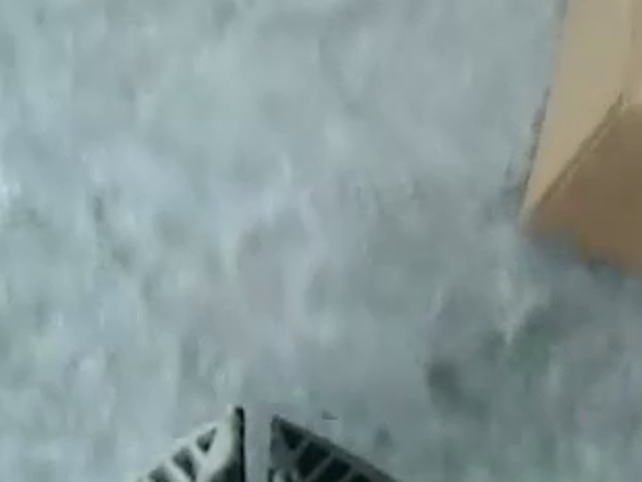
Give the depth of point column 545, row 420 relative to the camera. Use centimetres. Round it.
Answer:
Approx. 18 centimetres
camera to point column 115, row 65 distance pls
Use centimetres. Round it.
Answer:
Approx. 21 centimetres
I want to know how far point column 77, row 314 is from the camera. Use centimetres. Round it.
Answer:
Approx. 18 centimetres
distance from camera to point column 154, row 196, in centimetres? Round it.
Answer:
Approx. 19 centimetres
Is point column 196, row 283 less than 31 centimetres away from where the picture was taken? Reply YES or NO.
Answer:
YES
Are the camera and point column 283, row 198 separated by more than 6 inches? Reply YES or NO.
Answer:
YES
